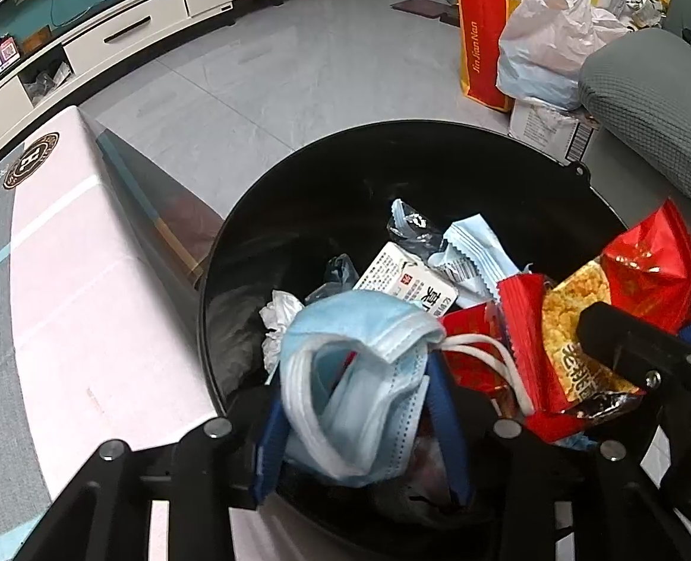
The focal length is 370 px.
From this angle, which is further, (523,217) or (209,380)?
(523,217)

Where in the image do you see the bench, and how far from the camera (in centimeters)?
(78, 303), 16.4 centimeters

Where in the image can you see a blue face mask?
[357,363]

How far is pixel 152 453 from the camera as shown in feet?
0.248

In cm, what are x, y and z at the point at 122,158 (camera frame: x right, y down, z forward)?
(-29.7, -15.7, 39.7)

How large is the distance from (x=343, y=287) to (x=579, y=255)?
0.159 m

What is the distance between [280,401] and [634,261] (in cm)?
13.1

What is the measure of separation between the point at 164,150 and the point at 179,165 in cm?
11.3

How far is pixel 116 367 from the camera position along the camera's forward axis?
14.5cm

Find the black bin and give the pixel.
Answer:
(268, 220)

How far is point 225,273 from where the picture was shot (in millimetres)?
162

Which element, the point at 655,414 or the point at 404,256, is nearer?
the point at 655,414

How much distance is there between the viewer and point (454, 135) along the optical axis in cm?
20.2

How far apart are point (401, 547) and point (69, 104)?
1.915m

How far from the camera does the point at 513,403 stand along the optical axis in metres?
0.122

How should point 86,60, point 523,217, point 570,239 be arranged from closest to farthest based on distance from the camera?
1. point 570,239
2. point 523,217
3. point 86,60

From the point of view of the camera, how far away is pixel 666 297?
9.4cm

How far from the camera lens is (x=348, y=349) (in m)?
0.114

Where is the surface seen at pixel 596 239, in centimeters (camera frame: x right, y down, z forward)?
(14.6, -2.3, 17.5)

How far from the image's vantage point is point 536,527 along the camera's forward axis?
0.153 feet
